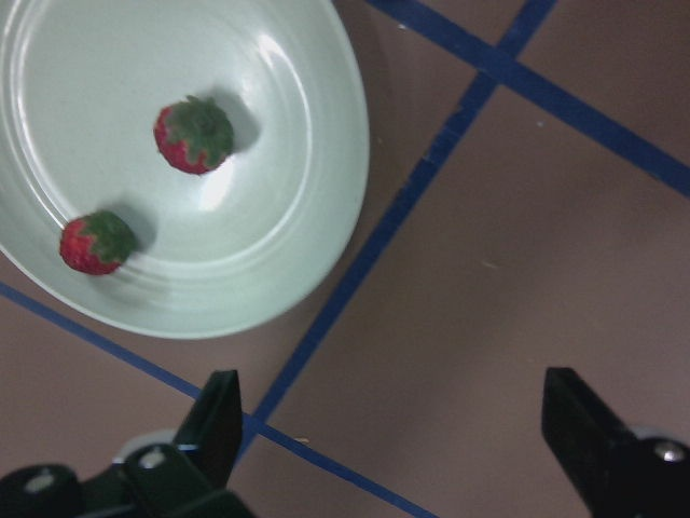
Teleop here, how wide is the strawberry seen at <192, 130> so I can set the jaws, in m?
0.03
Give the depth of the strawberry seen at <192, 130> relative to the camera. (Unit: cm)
20
